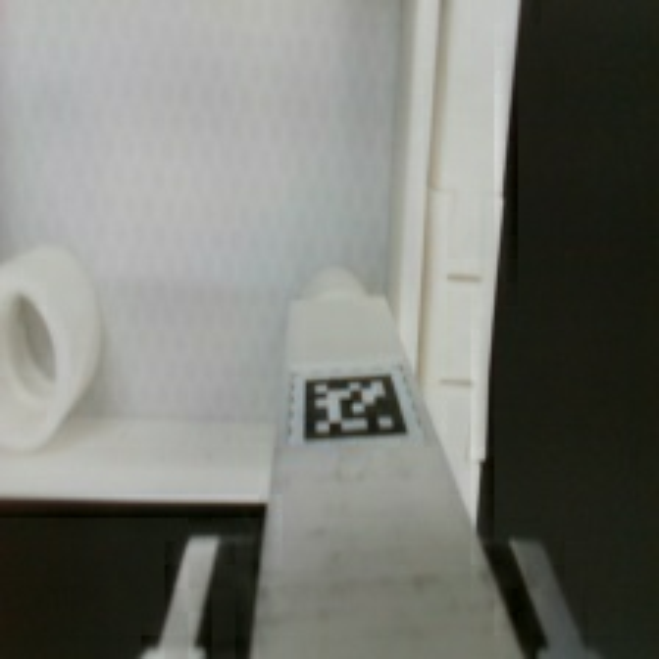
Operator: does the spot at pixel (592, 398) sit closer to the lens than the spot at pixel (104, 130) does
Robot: No.
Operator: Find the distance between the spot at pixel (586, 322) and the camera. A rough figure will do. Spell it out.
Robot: Seven inches.
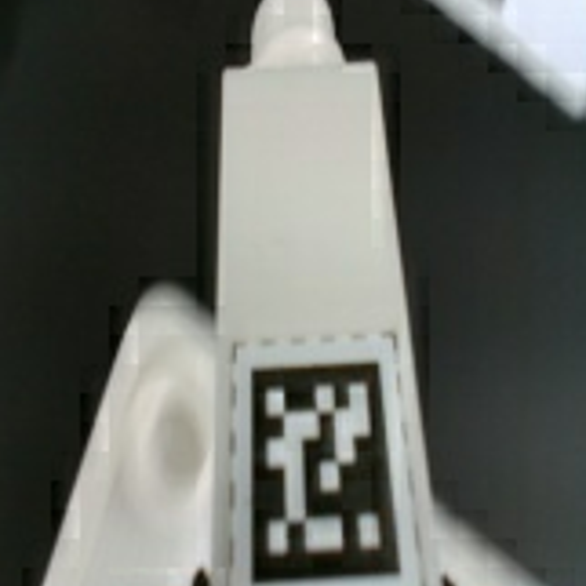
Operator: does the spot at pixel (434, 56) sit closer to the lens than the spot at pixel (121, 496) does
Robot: No.
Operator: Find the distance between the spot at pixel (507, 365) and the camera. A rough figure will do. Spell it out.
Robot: Ten inches.
